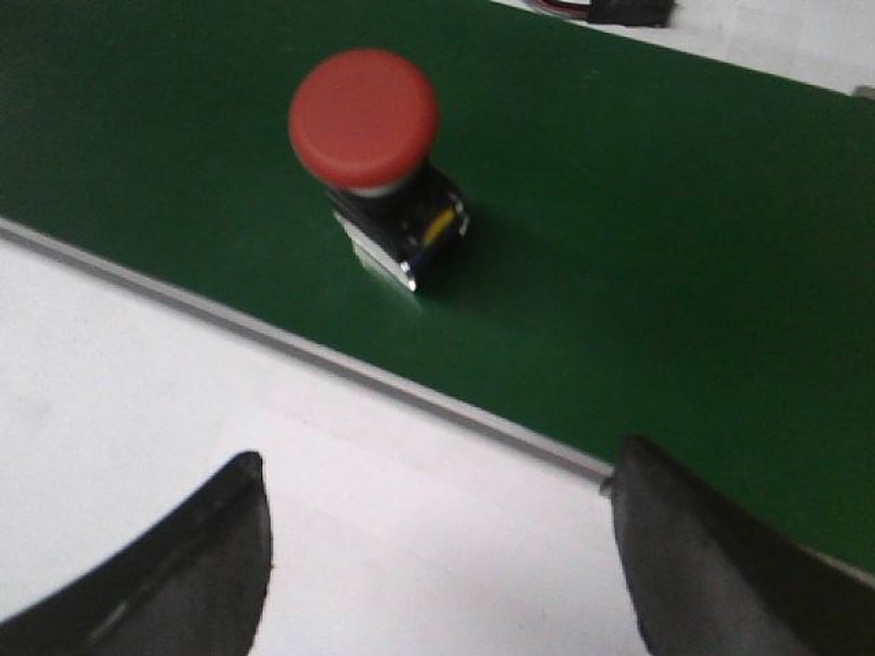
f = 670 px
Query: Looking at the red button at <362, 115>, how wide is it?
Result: about 0.04 meters
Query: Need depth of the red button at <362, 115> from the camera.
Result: about 0.16 meters
